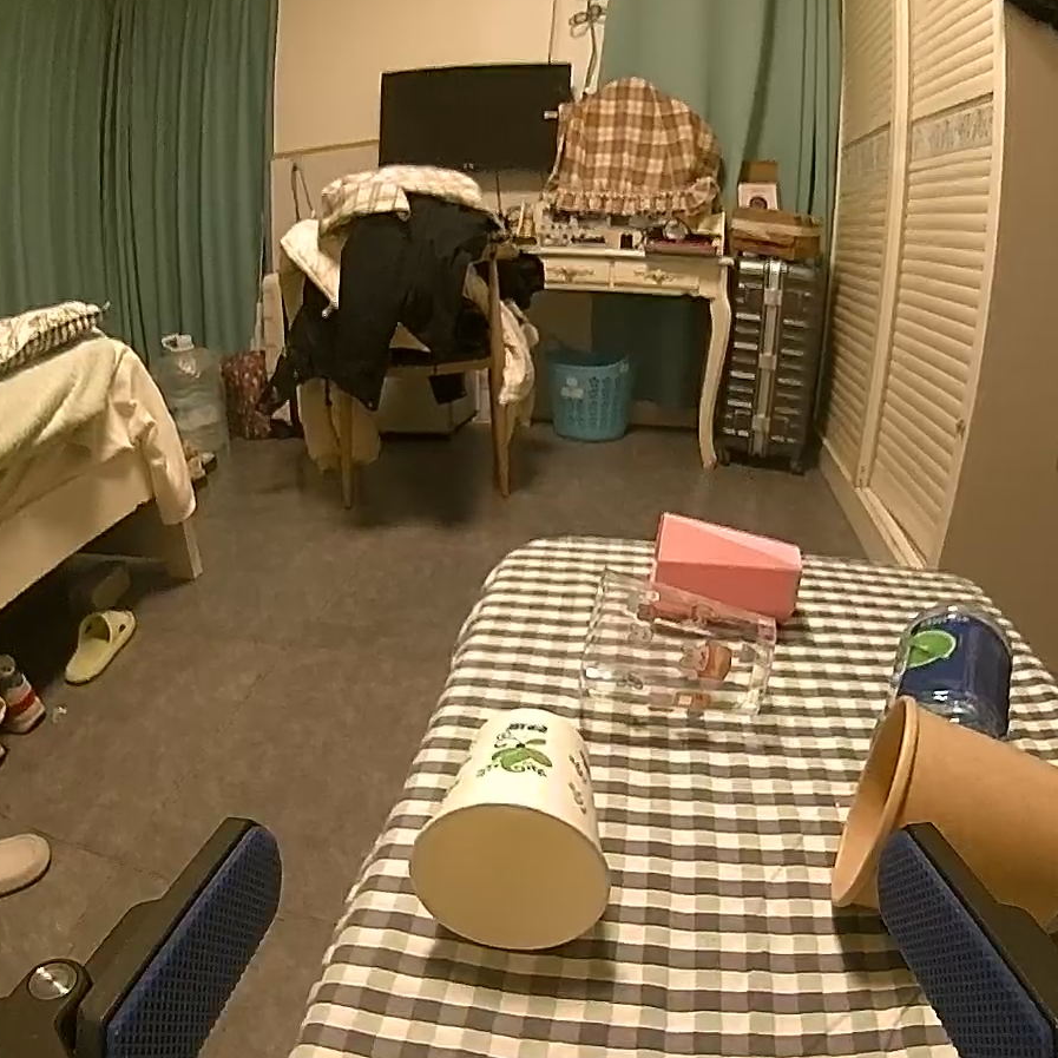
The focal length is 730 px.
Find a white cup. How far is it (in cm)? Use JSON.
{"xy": [510, 869], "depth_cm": 24.3}
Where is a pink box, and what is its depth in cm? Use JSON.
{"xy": [746, 571], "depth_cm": 45.9}
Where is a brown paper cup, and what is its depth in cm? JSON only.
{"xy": [1007, 810], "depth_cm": 22.8}
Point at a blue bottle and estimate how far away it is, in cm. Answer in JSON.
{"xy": [955, 656], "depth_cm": 33.1}
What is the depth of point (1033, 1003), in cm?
6.2
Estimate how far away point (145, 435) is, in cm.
130.4
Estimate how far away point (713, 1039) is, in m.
0.22
